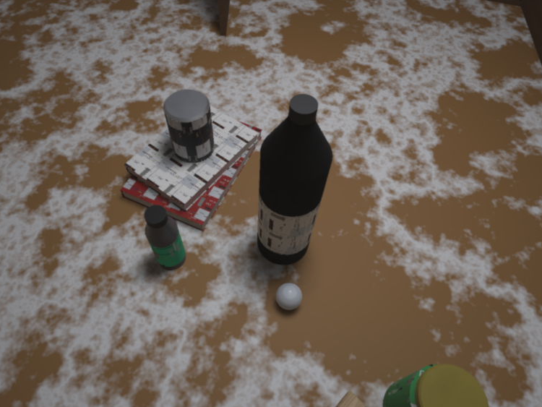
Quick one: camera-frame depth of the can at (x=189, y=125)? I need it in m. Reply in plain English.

Measured from the camera, the can at (x=189, y=125) is 0.615 meters away.

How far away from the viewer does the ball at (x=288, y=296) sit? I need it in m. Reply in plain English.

The camera is separated from the ball at (x=288, y=296) by 0.579 meters.

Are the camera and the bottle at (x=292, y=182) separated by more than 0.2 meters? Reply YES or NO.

YES

